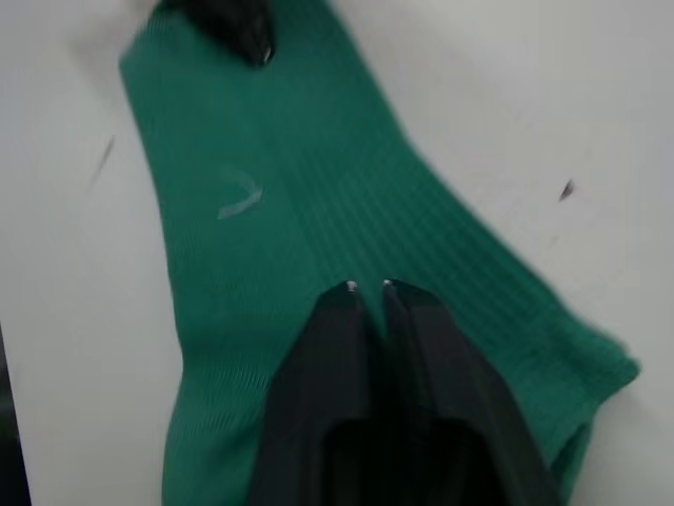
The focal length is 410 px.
**Looking at this photo, what's the depth of the surface at (598, 363)? I need it in m. Digits only.**
0.082

**Of the surface at (206, 137) and the surface at (560, 239), which is a longer way from the camera?**
surface at (206, 137)

**Estimate the distance that separates the surface at (598, 363) and the surface at (358, 142). I need it in m. Digits only.**
0.084

**Say how far the surface at (560, 239) is from the surface at (206, 137). I need it in m. Digits only.**
0.116

